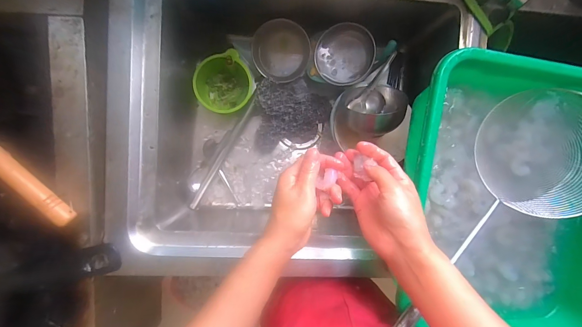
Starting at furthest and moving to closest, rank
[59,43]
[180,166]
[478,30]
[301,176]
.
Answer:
1. [180,166]
2. [478,30]
3. [59,43]
4. [301,176]

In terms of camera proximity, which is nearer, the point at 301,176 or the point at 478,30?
the point at 301,176

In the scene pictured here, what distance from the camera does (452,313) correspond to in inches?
10.65

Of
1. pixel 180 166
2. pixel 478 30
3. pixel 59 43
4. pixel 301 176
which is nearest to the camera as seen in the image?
pixel 301 176

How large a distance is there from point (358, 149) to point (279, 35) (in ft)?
1.236

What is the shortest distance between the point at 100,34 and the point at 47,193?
245mm

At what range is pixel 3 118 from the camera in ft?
1.240

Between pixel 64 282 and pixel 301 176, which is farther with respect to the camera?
pixel 64 282

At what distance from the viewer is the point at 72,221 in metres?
0.408

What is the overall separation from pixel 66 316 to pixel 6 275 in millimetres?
106

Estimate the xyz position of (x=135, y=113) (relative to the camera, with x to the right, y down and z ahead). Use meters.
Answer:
(-0.244, -0.079, 0.443)

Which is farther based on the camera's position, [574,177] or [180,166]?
[180,166]

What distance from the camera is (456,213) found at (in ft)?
1.388

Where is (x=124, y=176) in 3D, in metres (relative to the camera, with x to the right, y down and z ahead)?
(-0.262, 0.021, 0.445)

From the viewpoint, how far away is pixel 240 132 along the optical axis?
641 millimetres

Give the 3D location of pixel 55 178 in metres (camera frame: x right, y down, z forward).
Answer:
(-0.351, 0.022, 0.420)

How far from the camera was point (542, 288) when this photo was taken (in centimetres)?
43.0

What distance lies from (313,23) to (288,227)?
0.492m

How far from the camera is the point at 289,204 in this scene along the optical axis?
31.7 centimetres

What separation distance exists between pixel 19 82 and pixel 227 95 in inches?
13.47

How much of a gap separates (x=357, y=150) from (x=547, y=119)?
31.0cm

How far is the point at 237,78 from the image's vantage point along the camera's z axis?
25.01 inches

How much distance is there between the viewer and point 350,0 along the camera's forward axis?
1.894ft
